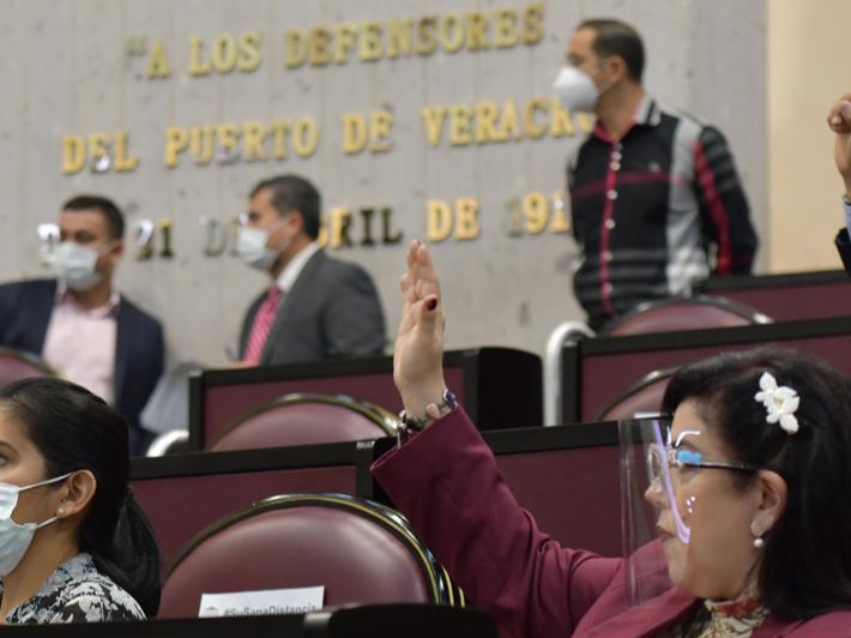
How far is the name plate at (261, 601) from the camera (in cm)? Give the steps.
Endpoints: (198, 607), (324, 599)
Physical size ≈ 14.3 cm
Size in pixels = √((324 - 198)² + (607 - 599)²) = 126 px
Focal length ≈ 3790 px
Distance = focal length × physical size / size in pixels = 3790 × 14.3 / 126 = 430.1 cm
